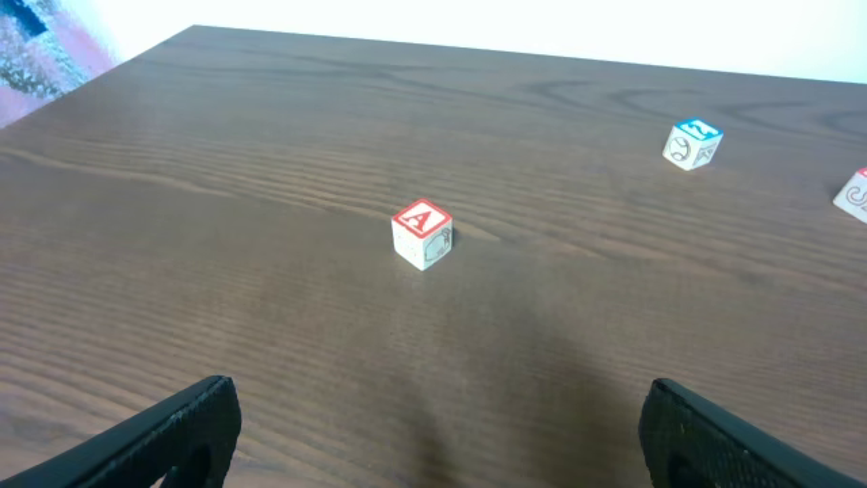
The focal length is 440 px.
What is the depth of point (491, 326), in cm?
26.7
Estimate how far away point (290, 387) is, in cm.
24.0
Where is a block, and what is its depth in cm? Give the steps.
Location: (423, 221)
Opposite edges: (400, 254), (444, 211)
Span in pixels = sqrt((444 - 400)**2 + (254 - 211)**2) = 62 px
True span ~ 4.2 cm
Distance = focal length * true span / span in pixels = 440 * 4.2 / 62 = 29.8 cm
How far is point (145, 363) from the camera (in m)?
0.251
